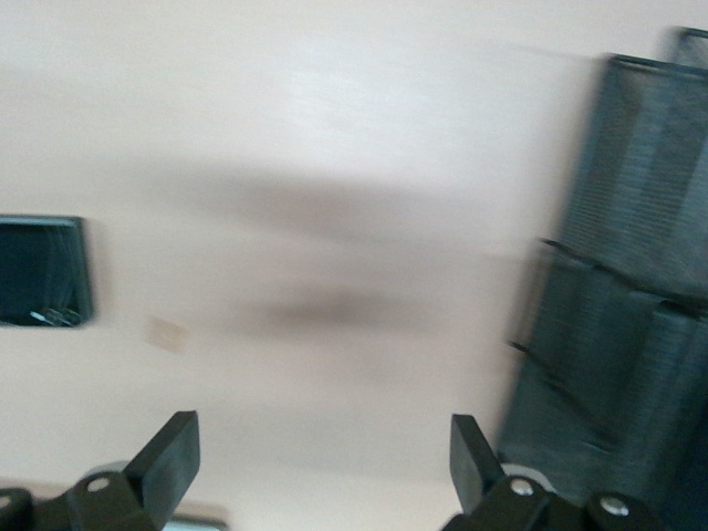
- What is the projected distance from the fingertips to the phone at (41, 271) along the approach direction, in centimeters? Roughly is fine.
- 16 cm ahead.
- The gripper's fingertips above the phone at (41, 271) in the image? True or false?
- False.
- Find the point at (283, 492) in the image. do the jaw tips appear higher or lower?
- In the image, the jaw tips appear higher than the point at (283, 492).
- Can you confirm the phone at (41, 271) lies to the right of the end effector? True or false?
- false
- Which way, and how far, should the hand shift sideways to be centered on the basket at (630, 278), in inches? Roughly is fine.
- 6 in right, roughly.
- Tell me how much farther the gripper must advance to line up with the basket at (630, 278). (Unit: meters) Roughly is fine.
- About 0.07 m.
